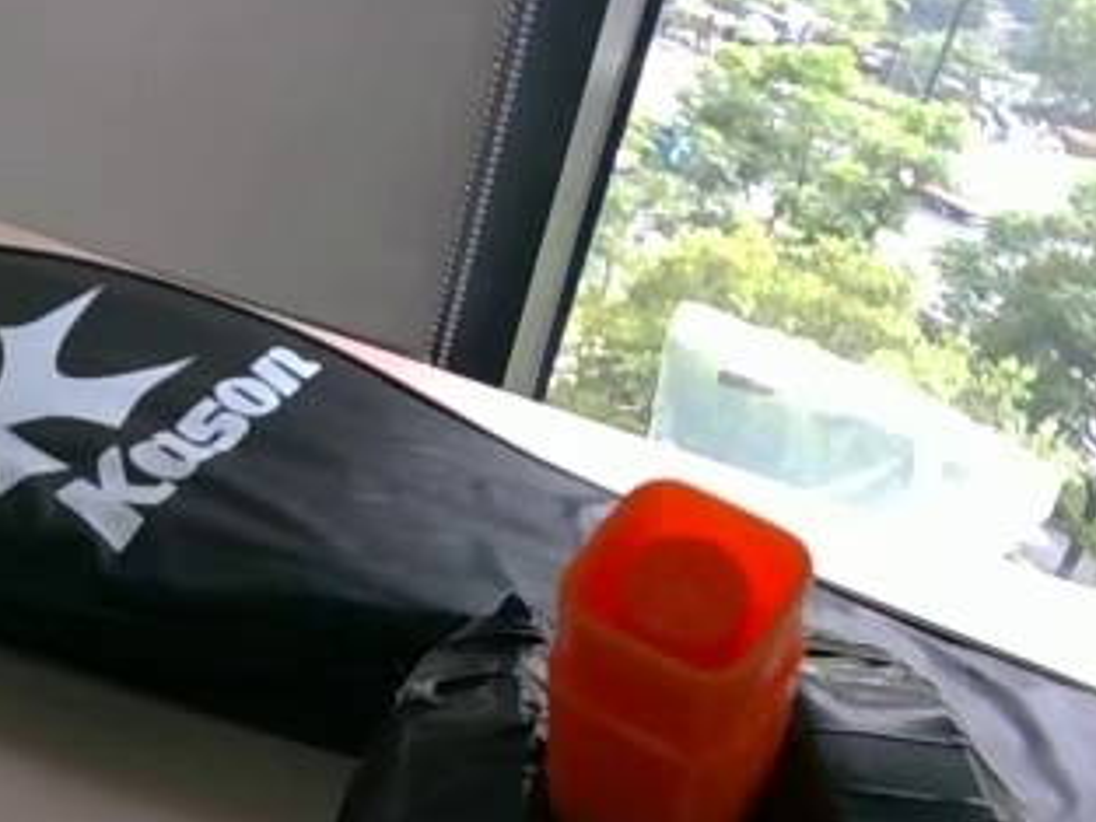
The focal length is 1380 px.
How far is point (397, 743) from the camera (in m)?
0.076
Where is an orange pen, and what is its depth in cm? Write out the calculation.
Location: (677, 652)
Endpoints: (552, 707), (773, 759)
Size in pixels = sqrt((773 - 552)^2 + (759 - 707)^2) = 227 px
Physical size: about 1.2 cm
Distance = focal length * physical size / size in pixels = 1380 * 1.2 / 227 = 7.3 cm
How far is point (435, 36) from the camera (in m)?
0.751
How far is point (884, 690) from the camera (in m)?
0.077
